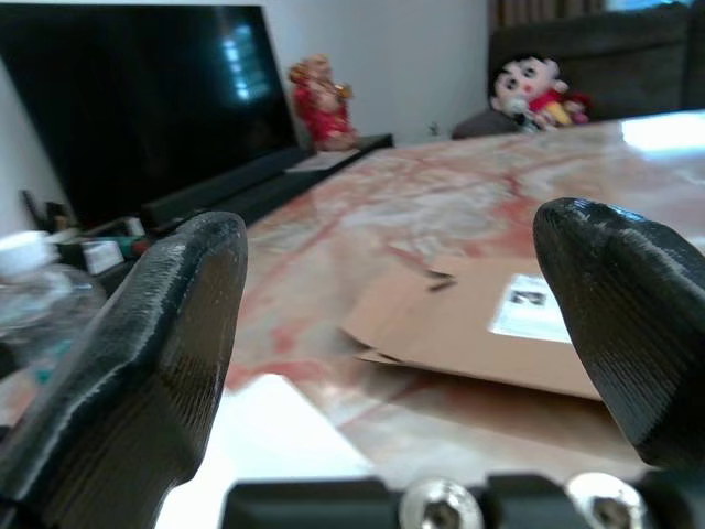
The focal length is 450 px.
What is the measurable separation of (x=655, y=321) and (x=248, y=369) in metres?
0.290

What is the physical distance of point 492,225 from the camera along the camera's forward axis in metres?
0.461

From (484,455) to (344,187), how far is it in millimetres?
590

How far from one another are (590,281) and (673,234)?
0.57 inches

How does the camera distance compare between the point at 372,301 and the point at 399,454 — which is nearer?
the point at 399,454

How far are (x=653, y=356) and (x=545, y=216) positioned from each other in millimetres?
39

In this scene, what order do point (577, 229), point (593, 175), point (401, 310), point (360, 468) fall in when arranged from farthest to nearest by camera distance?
point (593, 175)
point (401, 310)
point (360, 468)
point (577, 229)

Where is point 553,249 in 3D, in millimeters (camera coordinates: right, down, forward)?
(43, -2, 92)

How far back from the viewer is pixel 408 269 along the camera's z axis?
0.410 metres

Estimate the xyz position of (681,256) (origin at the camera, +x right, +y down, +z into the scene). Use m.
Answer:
(0.048, -0.001, 0.064)

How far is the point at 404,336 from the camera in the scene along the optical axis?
0.290 m

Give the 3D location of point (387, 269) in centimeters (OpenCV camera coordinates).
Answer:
(3.7, 0.8, 42.1)

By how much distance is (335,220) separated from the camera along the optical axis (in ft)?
1.956

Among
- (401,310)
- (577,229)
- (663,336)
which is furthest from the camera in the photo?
(401,310)

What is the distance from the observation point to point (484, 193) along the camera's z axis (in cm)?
56.0

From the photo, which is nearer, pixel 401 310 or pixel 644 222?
pixel 644 222

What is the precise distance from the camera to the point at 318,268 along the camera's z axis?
46.3 cm

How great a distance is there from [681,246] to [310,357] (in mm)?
272

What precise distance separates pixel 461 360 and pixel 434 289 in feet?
0.344

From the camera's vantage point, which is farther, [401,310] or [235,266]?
[401,310]

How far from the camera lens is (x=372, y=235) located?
514 mm

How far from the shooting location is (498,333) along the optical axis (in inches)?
10.58

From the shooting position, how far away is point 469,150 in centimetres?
79.6
